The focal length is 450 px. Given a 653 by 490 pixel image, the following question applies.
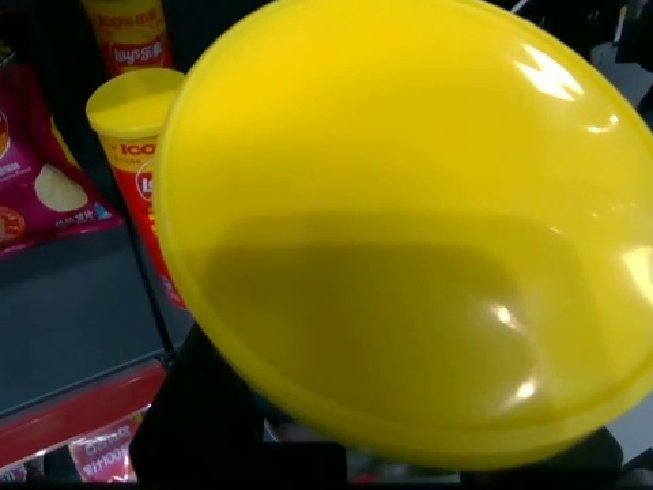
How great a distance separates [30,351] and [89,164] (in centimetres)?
23.2

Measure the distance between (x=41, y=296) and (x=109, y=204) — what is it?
115 millimetres

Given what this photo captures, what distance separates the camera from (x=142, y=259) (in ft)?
1.482

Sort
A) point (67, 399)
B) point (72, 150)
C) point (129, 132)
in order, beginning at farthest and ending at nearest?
point (72, 150) > point (67, 399) > point (129, 132)

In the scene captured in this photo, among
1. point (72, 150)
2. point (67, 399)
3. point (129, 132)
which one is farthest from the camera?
point (72, 150)

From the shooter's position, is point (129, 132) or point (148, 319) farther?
point (148, 319)

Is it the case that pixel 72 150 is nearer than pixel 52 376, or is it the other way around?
pixel 52 376

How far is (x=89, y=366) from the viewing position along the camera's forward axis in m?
0.378

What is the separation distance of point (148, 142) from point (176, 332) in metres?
0.200

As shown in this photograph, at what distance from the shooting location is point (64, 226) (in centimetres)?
44.7

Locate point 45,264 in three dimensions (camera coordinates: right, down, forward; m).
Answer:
(-0.284, 0.020, 0.441)

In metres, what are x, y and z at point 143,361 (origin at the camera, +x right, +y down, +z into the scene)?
(-0.162, 0.103, 0.389)

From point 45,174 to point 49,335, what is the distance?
15.4 centimetres

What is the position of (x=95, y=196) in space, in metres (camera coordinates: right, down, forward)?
(-0.241, -0.051, 0.460)

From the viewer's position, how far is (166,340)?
40.1 centimetres

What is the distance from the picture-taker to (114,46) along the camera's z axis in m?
0.407

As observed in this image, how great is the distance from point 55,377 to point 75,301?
0.076m

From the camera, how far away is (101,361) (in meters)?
0.383

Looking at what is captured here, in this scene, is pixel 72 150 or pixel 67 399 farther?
pixel 72 150

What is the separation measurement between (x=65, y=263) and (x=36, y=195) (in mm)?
72

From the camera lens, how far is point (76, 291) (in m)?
0.424

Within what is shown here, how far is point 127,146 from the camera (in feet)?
0.890

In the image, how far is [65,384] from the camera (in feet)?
1.206
